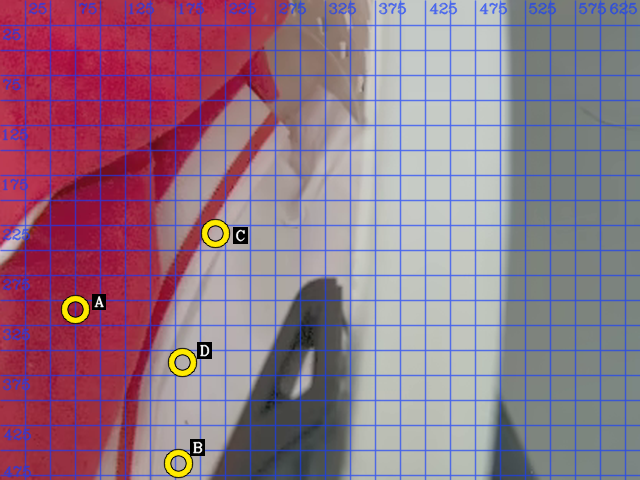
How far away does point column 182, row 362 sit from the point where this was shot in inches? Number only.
7.8
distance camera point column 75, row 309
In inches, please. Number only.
7.0
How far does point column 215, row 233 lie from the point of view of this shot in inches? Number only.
7.6
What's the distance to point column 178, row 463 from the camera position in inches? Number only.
7.8
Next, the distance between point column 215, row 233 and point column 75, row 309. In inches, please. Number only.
1.5
